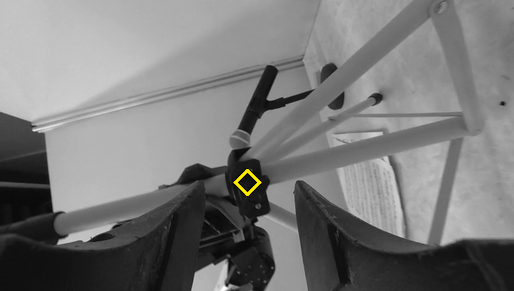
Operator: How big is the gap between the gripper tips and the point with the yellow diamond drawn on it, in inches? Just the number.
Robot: 2.2
